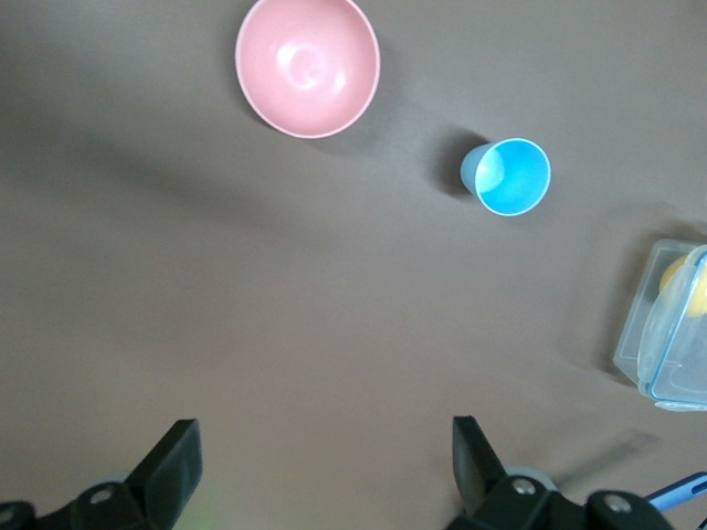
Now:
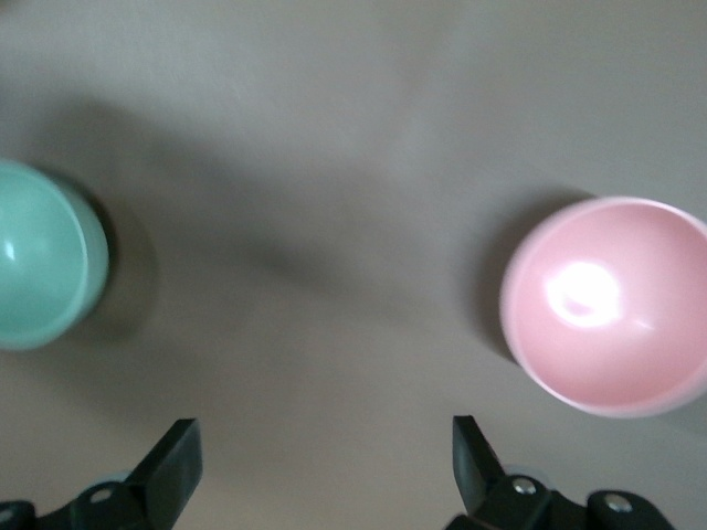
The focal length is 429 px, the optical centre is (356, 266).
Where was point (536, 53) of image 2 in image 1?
out of view
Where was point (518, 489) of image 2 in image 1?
on the gripper
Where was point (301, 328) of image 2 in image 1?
[113, 112]
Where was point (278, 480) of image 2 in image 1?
[119, 237]
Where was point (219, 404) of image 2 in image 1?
[59, 183]
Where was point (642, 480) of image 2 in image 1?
[365, 202]
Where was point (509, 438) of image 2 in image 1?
[278, 183]
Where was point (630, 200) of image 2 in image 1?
out of view
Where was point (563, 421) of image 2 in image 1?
[311, 165]
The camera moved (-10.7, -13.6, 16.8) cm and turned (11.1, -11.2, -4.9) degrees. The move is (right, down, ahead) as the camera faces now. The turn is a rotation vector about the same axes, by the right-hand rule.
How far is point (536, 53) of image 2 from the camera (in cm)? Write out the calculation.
Match in image 1: out of view, so can't triangulate
Depth ≈ 29.4 cm
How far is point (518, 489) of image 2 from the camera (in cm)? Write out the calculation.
Match in image 1: it moves with the camera, so can't triangulate
Depth ≈ 10.2 cm
